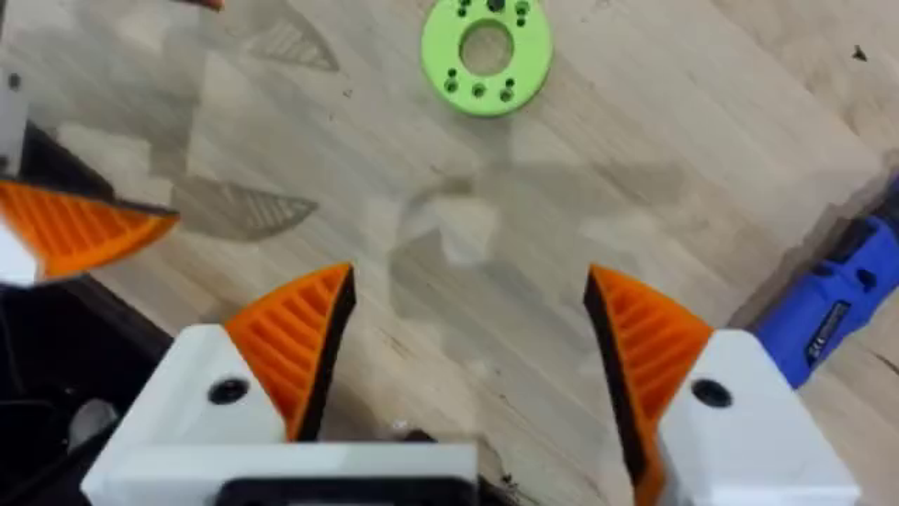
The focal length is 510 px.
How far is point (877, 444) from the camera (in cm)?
41.3
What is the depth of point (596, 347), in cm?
40.6
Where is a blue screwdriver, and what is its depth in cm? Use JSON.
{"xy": [843, 304], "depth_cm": 35.5}
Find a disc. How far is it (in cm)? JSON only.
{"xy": [486, 52], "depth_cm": 36.7}
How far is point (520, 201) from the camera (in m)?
0.388
